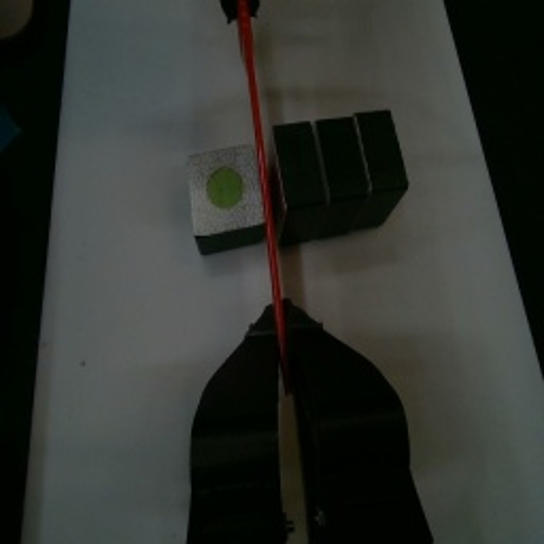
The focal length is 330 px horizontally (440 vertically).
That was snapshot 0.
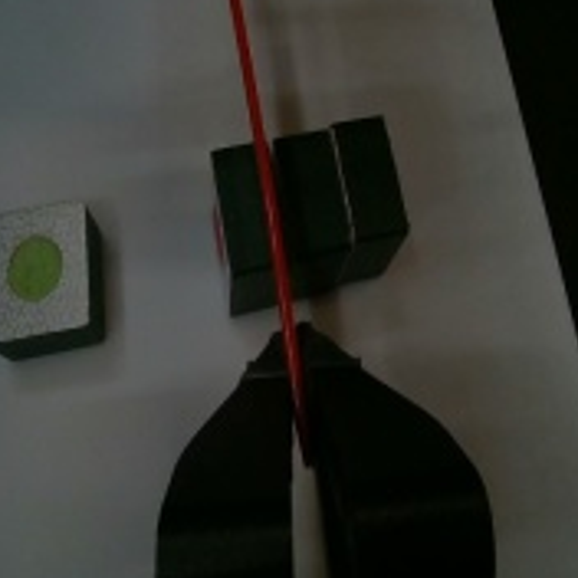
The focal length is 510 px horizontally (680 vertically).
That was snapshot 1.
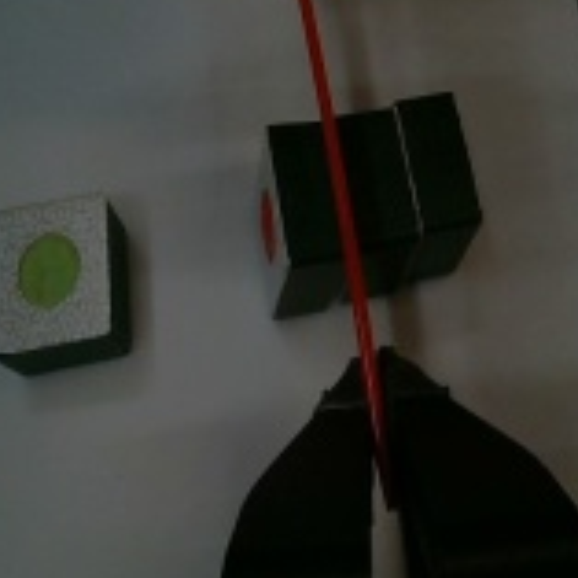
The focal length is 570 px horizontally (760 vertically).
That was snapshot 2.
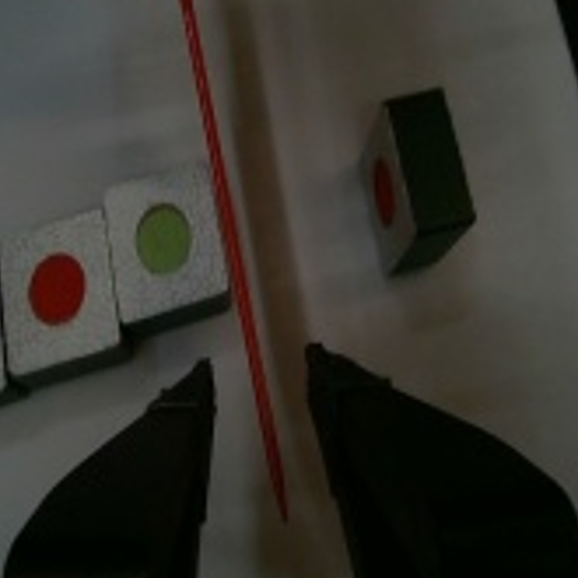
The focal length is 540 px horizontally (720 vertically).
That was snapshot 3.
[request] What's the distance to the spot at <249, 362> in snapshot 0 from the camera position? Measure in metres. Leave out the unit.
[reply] 0.096
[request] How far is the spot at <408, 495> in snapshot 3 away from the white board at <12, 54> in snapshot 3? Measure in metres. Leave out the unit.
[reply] 0.203
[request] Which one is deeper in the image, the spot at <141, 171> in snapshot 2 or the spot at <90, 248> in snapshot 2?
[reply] spot at <141, 171> in snapshot 2
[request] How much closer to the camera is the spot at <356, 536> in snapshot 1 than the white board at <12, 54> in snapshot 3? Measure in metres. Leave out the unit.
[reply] 0.134
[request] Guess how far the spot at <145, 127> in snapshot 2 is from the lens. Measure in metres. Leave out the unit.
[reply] 0.215
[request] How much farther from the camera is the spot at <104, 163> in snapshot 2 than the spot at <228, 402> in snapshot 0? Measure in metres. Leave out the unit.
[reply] 0.132
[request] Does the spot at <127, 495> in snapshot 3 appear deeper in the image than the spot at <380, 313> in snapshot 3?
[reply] No
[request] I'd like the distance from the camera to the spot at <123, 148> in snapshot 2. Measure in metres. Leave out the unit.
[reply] 0.214
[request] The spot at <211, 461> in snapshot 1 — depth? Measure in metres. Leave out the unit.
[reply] 0.085
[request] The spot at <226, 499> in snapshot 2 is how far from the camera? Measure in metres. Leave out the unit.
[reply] 0.184
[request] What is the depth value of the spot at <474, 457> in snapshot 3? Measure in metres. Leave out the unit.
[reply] 0.087
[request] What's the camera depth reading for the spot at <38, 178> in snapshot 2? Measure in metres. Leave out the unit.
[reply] 0.212
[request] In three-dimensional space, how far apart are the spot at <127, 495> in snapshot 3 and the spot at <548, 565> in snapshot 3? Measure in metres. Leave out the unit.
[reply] 0.061
